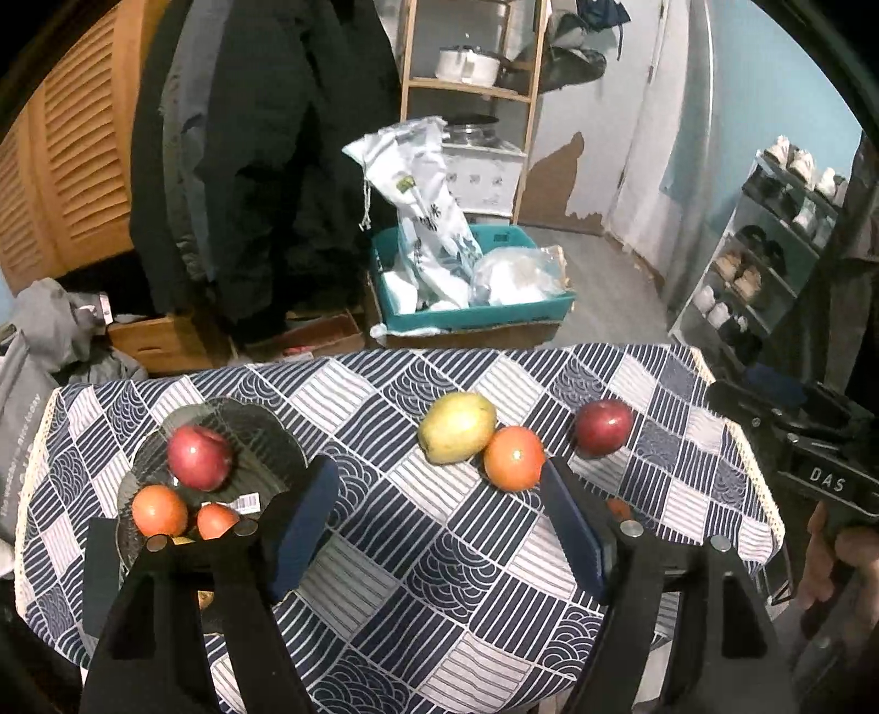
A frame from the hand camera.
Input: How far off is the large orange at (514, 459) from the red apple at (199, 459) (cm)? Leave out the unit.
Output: 30.0
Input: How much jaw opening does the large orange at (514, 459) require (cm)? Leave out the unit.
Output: 6.2
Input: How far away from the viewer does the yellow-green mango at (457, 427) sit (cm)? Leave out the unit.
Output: 30.6
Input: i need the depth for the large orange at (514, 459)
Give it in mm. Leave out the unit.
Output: 304
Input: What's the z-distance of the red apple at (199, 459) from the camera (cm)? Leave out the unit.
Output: 25.1
